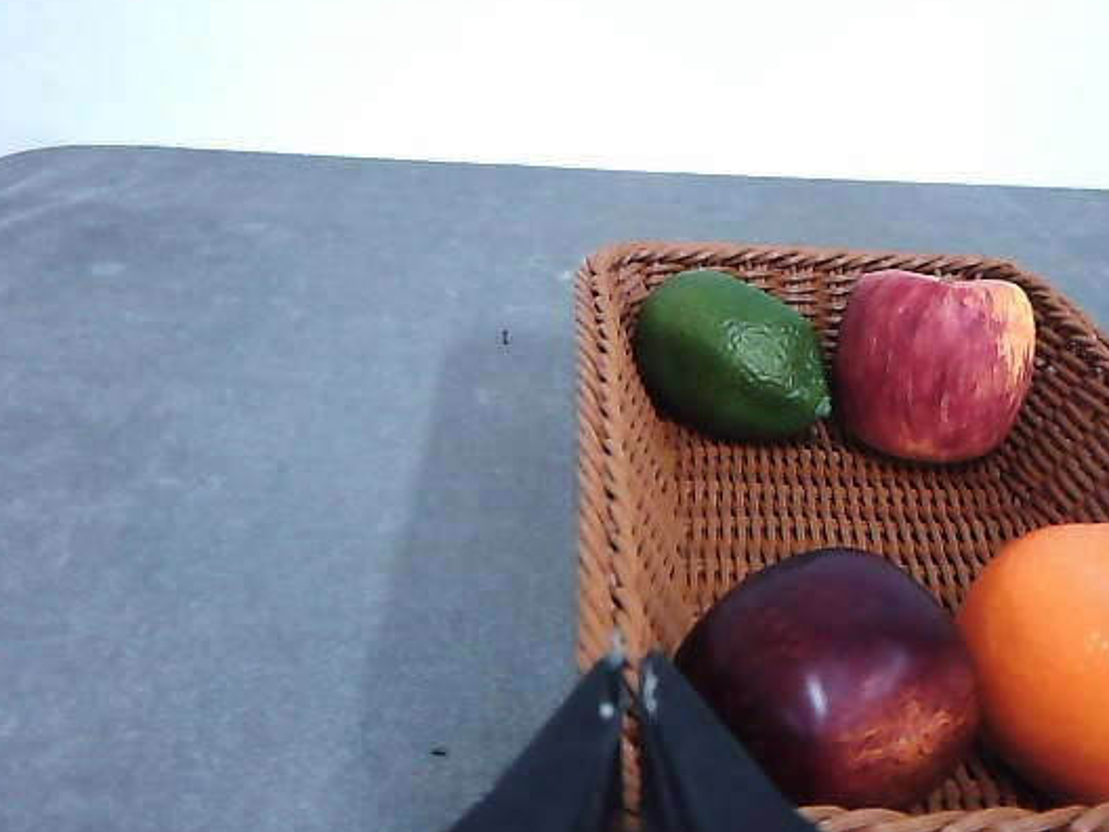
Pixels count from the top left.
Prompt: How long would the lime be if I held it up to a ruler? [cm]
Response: 8 cm

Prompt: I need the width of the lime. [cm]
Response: 6 cm

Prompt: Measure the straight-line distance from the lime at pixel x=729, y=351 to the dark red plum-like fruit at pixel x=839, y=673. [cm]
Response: 17 cm

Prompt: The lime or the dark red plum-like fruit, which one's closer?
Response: The dark red plum-like fruit

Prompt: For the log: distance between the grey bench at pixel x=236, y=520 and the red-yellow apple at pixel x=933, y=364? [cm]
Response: 25 cm

